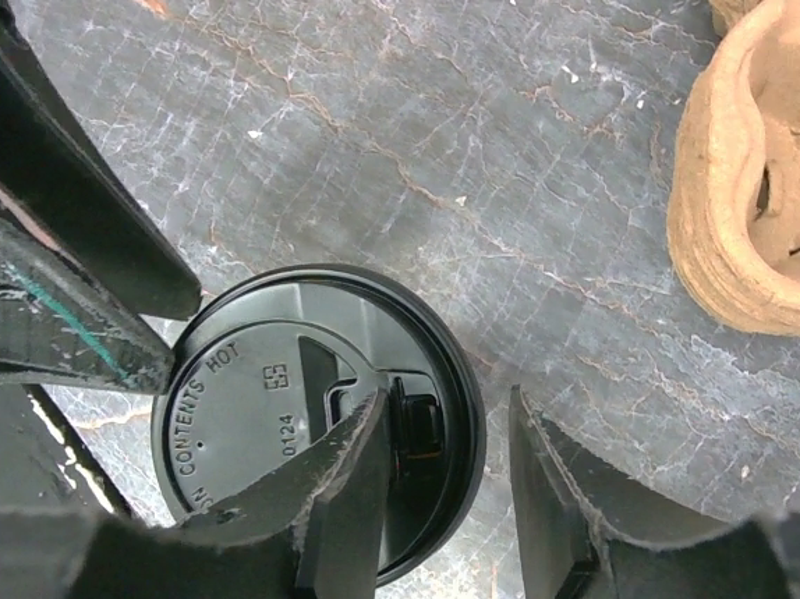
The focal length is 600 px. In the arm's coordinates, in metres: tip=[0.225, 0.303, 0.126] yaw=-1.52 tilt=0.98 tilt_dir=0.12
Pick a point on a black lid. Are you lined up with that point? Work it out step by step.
Black lid: pixel (321, 333)
Where the gripper would land, going straight down: (449, 403)
Offset right in the picture: about -0.031 m
Offset up in the picture: about 0.018 m
Picture right, in the arm's axes = (cos(yaw), sin(yaw)) = (cos(-1.52), sin(-1.52)) = (0.051, -0.999)
Picture up, in the arm's axes = (-sin(yaw), cos(yaw)) = (0.999, 0.051)
Move = offset right * picture right + offset up * picture up = -0.031 * (0.051, -0.999) + 0.018 * (0.999, 0.051) = (0.016, 0.032) m
Target = tip + move = (0.225, 0.303) + (0.016, 0.032) = (0.241, 0.335) m
Length of the move = sqrt(0.016^2 + 0.032^2) = 0.036 m
Lined up (within 0.02 m)? 0.036 >= 0.02, so no
